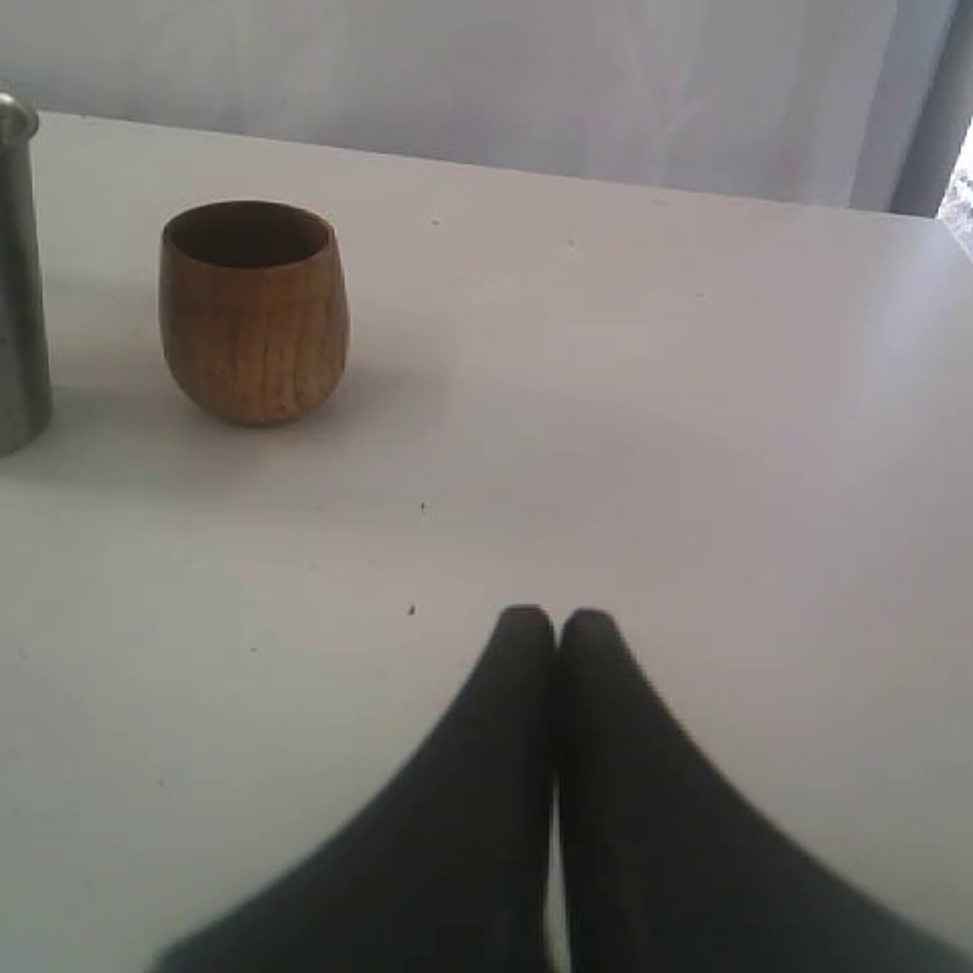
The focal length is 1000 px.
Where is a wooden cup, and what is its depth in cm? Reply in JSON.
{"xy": [254, 315], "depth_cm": 41.6}
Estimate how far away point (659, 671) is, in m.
0.359
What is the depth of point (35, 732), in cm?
31.0
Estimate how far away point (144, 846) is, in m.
0.284
